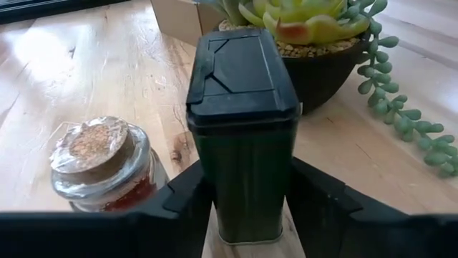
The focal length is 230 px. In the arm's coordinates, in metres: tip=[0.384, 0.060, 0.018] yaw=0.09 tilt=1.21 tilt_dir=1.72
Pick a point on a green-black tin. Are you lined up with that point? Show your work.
Green-black tin: at (242, 136)
Where the gripper would land if it went straight down: (250, 168)
Gap right in the picture ≈ 0.000 m
Gap up in the picture ≈ -0.020 m, ignoring height (the point only appears above the landing spot because of the viewpoint)
Picture right, in the arm's axes = (cos(yaw), sin(yaw)) = (cos(0.09), sin(0.09)) = (0.996, 0.090)
Picture up, in the arm's axes = (-sin(yaw), cos(yaw)) = (-0.090, 0.996)
Move = gap right · picture right + gap up · picture up = 0.000 · (0.996, 0.090) + (-0.020) · (-0.090, 0.996) = (0.002, -0.020) m
New position = tip + move = (0.384, 0.060) + (0.002, -0.020) = (0.386, 0.040) m
Distance to move = √(0.002² + (-0.020)²) = 0.02010 m
Lined up (within 0.02 m)? 0.02010 ≥ 0.02, so no
